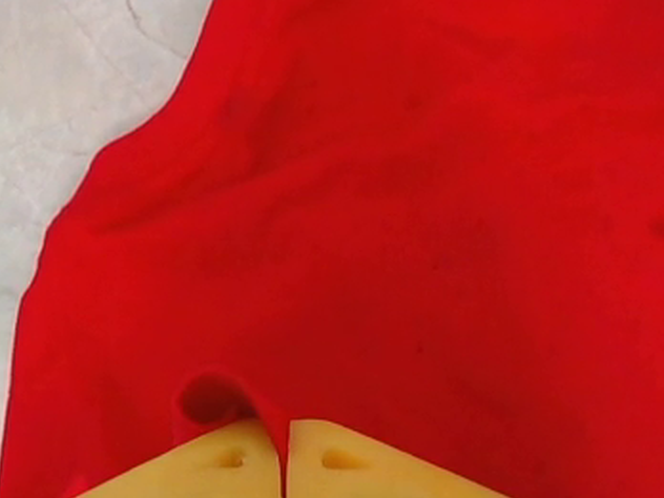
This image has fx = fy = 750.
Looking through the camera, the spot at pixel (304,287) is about 0.238 meters away.
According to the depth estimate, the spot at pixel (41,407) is 0.248 meters from the camera.
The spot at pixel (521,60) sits 0.232 meters from the camera.
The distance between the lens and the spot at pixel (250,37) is 0.240 meters.
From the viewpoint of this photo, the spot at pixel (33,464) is 0.250 meters away.
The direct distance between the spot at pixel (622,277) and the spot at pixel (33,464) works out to 0.196 meters.
